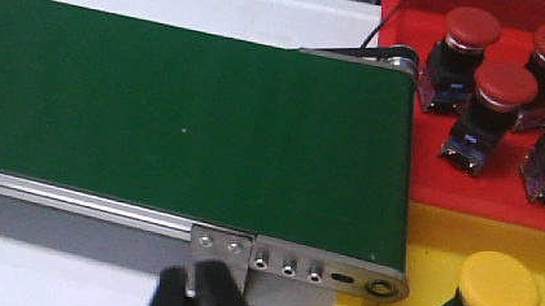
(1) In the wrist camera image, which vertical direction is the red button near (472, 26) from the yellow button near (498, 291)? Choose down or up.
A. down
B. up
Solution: B
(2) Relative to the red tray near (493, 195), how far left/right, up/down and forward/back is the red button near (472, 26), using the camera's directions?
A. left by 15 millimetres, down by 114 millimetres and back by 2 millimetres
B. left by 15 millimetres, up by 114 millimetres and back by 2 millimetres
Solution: B
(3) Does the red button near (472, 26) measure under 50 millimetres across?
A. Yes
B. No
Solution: A
